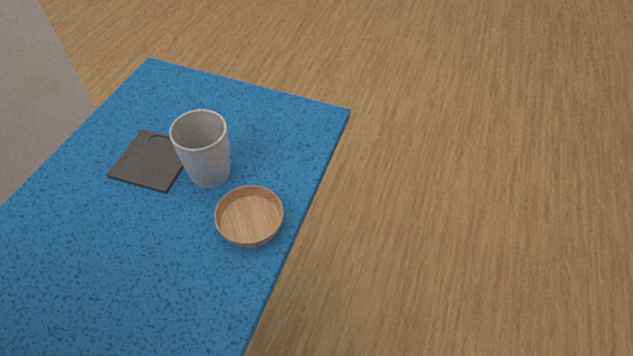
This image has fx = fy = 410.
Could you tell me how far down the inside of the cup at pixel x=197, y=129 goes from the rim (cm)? 11.4
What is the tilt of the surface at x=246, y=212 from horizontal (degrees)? 0
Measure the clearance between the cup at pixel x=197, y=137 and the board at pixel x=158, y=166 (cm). 1.3
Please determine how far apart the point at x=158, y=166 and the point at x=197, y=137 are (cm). 9.7
